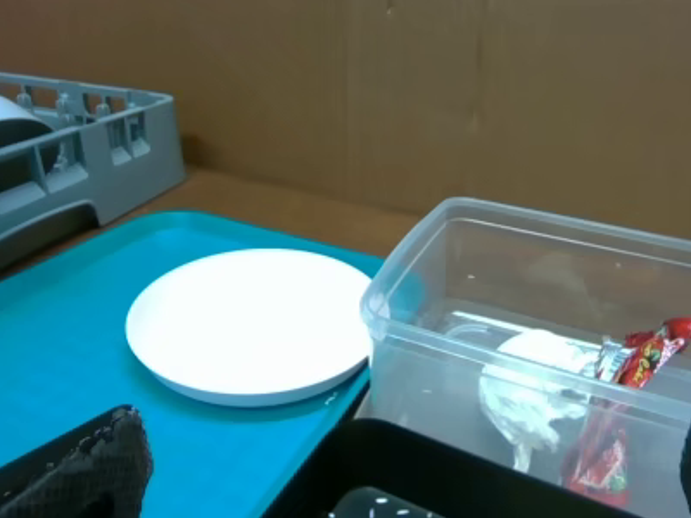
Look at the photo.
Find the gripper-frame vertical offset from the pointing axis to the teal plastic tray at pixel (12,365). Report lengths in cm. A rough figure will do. 16 cm down.
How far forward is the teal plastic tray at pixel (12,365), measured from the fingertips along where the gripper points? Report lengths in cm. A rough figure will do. Approximately 23 cm.
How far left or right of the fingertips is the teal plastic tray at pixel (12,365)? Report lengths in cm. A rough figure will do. 27 cm to the left.
